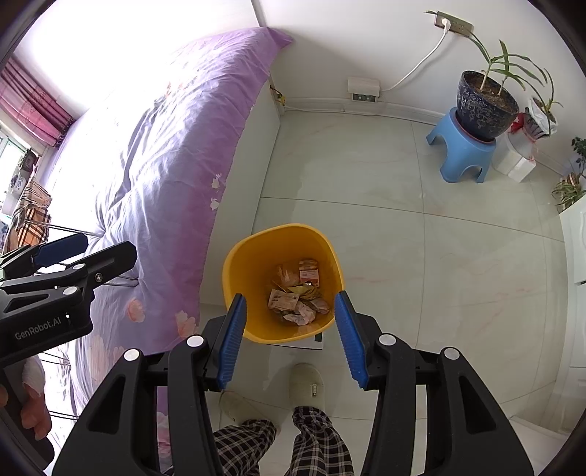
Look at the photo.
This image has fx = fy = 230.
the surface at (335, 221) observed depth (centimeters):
82
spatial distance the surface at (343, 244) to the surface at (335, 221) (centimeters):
9
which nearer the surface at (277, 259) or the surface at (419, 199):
surface at (277, 259)
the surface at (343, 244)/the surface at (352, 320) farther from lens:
surface at (343, 244)
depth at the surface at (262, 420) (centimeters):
58
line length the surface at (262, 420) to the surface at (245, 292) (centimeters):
50
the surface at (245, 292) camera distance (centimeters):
49
